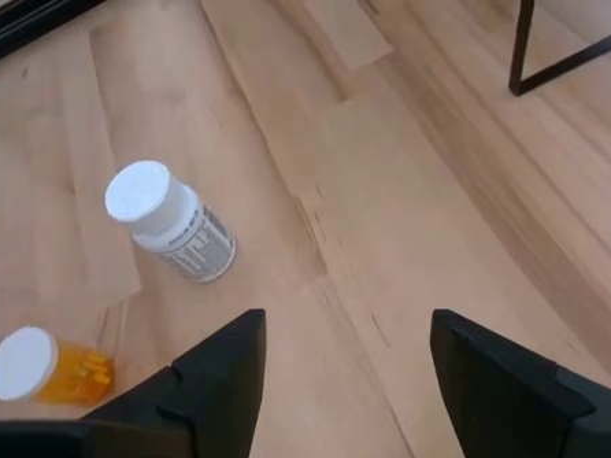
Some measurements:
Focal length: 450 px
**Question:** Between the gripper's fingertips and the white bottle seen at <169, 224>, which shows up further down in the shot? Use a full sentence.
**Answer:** In the shot, the gripper's fingertips appear further down.

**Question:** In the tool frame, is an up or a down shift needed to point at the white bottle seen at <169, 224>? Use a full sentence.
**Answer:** To aim directly at the white bottle seen at <169, 224>, the end effector must shift, in its own frame, down.

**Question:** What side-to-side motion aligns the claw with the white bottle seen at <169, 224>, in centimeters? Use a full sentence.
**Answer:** Seen from the wrist camera, the white bottle seen at <169, 224> is offset from the fingertips by 9.8 centimeters to the left.

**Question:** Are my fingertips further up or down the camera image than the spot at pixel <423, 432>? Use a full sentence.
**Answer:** The fingertips are further up in the camera image.

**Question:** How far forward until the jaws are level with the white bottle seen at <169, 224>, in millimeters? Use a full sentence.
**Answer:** Along the gripper's pointing direction, the white bottle seen at <169, 224> lies ahead of the fingertips by 165 millimeters.

